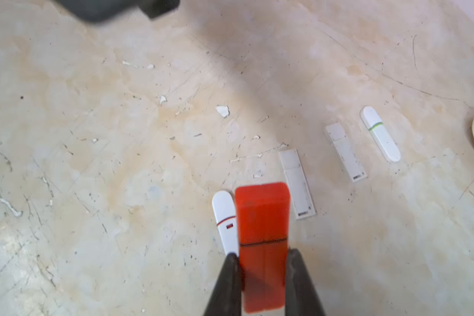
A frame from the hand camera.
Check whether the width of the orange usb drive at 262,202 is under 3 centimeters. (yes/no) yes
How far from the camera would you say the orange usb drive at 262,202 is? 8.2 centimeters
